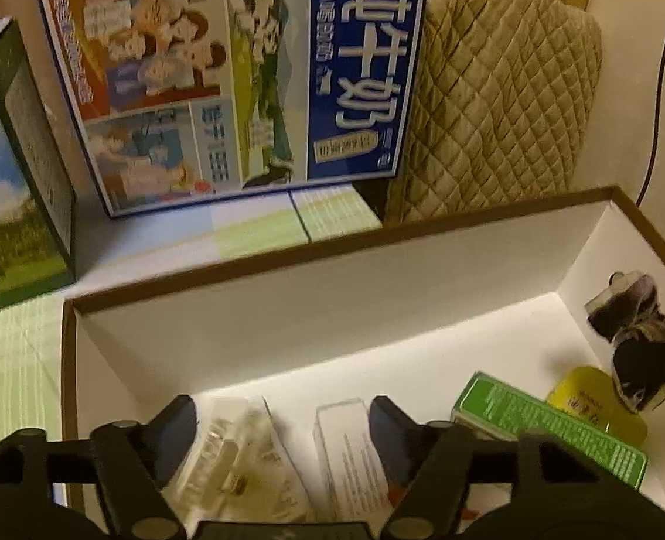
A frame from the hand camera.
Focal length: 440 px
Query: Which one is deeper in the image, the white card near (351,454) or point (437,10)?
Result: point (437,10)
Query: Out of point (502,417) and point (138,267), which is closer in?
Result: point (502,417)
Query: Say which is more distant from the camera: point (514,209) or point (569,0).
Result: point (569,0)
